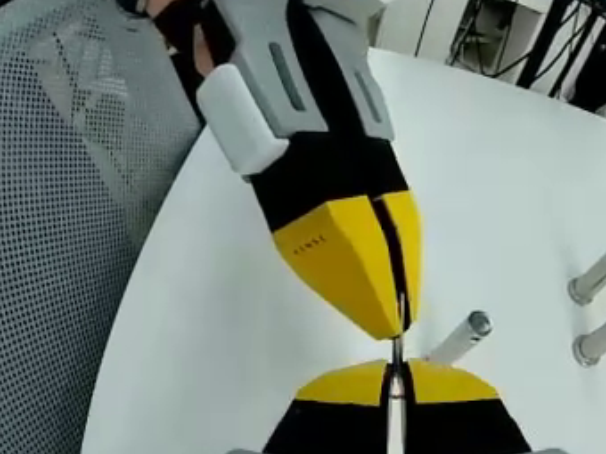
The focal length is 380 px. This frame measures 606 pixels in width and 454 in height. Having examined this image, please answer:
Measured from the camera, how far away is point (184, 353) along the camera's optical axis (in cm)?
19.7

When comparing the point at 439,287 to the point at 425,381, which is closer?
the point at 425,381

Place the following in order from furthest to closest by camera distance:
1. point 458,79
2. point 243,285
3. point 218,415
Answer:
1. point 458,79
2. point 243,285
3. point 218,415

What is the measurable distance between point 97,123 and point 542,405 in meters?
0.341

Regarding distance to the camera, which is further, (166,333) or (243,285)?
(243,285)

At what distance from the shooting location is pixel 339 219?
10.0 cm

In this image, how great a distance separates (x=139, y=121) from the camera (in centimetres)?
25.9

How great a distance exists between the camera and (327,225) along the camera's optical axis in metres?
0.101

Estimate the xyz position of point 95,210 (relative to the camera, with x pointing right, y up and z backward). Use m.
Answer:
(-0.141, 0.008, -0.226)

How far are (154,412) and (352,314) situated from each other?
0.448ft

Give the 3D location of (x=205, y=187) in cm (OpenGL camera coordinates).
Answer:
(-7.3, 2.8, -27.4)

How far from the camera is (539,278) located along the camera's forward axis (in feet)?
0.806

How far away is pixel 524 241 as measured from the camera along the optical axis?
0.268 meters

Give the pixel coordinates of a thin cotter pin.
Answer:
[396, 342]

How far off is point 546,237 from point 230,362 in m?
0.265

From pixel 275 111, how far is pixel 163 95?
21.9 centimetres

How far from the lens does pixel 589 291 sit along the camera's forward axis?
222 mm

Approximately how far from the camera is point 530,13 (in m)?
1.484
